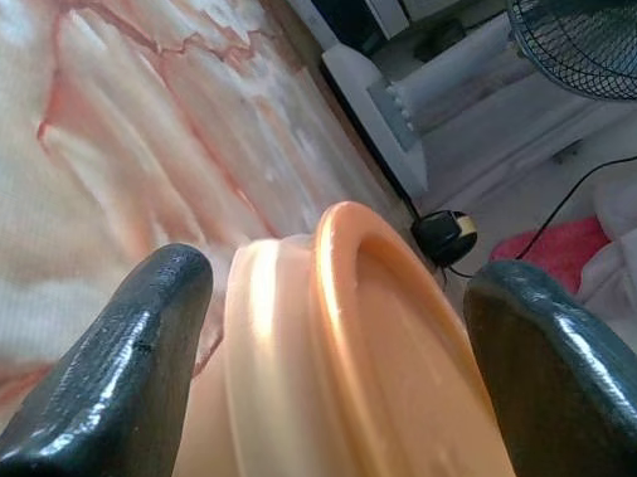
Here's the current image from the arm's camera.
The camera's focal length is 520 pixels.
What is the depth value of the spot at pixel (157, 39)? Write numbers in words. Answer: twenty-six centimetres
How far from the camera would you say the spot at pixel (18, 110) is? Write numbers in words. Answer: fifteen centimetres
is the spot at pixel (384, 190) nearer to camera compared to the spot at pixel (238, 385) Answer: no
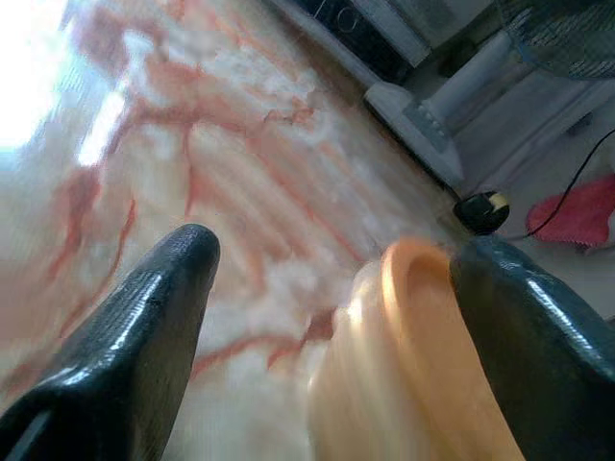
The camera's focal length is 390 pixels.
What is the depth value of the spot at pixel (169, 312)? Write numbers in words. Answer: seven centimetres
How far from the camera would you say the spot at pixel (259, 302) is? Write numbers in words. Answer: nineteen centimetres
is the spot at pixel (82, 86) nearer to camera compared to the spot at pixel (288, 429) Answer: no
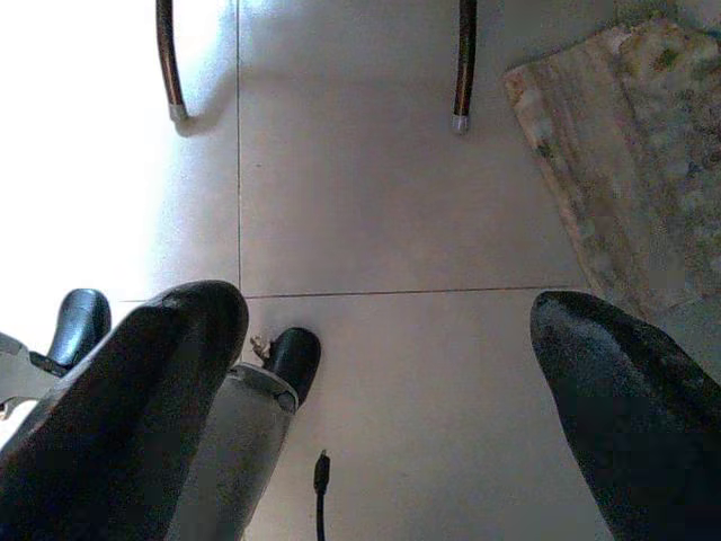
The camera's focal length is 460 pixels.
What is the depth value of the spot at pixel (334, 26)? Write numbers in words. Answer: sixty-four centimetres
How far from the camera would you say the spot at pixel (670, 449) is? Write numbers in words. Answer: six centimetres
